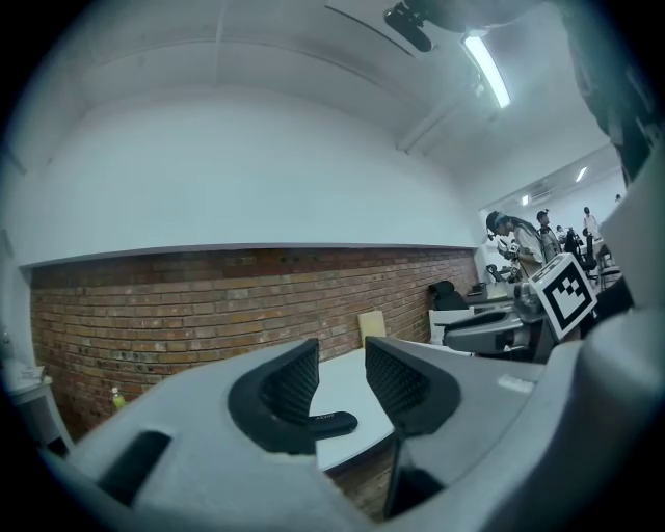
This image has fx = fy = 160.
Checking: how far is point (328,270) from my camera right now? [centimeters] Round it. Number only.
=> 100
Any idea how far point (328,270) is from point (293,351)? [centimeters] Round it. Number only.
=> 92
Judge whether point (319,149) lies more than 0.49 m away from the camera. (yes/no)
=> yes
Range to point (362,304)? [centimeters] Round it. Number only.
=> 104
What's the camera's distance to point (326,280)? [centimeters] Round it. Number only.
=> 97
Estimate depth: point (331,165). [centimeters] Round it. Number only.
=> 105
